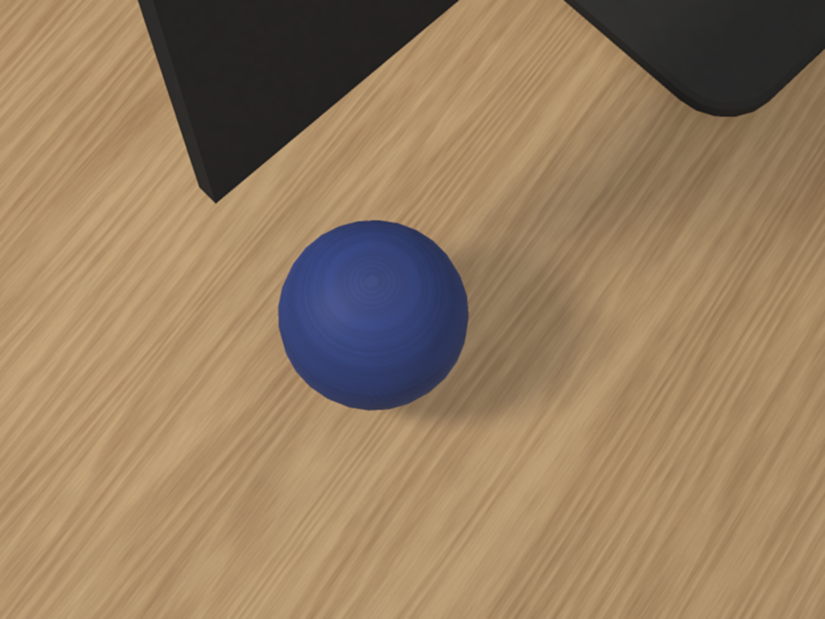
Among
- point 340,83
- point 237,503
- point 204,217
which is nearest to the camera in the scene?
point 340,83

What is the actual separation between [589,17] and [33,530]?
11.61 inches

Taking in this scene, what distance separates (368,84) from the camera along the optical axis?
0.52 m

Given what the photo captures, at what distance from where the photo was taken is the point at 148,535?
457 millimetres

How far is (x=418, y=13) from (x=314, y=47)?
51 millimetres

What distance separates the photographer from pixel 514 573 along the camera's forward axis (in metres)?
0.45

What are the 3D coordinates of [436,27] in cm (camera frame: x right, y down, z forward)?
(1.0, -11.6, 53.0)

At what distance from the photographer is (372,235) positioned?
1.415ft

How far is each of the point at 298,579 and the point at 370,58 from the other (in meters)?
0.18

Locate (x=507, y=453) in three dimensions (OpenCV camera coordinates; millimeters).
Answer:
(35, 53, 469)

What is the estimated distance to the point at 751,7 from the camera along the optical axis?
52.4cm

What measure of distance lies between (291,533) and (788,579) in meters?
0.18

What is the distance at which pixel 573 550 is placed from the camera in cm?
45.8

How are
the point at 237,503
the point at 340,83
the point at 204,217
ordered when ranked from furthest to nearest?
1. the point at 204,217
2. the point at 237,503
3. the point at 340,83

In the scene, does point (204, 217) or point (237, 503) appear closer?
point (237, 503)

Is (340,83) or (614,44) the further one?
(614,44)

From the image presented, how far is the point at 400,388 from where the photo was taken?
43.0 centimetres

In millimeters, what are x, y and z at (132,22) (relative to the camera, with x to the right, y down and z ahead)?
(-115, -118, 528)

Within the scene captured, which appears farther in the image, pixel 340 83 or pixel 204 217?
pixel 204 217

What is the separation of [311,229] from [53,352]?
0.11 m

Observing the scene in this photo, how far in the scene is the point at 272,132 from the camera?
39.5cm

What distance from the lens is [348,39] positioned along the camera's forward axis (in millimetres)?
387
